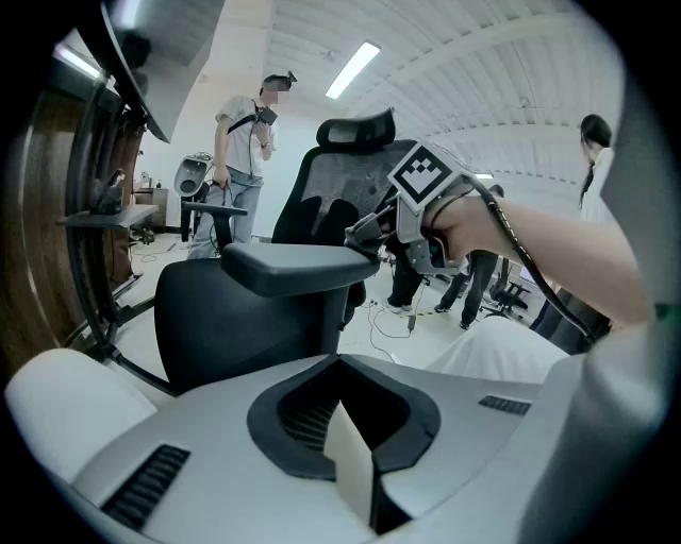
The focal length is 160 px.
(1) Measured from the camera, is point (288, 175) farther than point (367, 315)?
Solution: yes
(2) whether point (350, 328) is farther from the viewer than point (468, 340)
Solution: yes
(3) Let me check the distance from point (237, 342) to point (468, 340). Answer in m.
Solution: Around 0.452 meters.
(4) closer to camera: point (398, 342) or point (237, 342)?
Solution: Point (237, 342) is in front.
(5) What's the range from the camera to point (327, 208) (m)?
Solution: It's about 0.546 meters away.
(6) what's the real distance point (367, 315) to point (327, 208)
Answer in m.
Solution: Looks like 0.998 meters.
